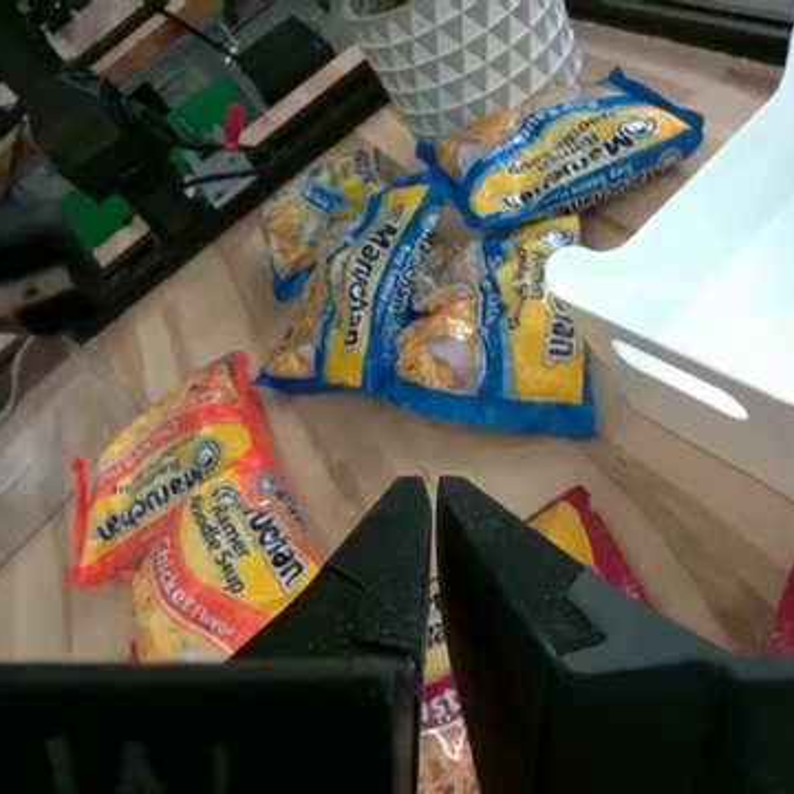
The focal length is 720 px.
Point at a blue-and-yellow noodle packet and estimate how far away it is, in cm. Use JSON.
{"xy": [592, 135], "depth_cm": 40.7}
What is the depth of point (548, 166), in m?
0.411
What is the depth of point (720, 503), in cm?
27.7
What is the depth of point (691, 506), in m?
0.282
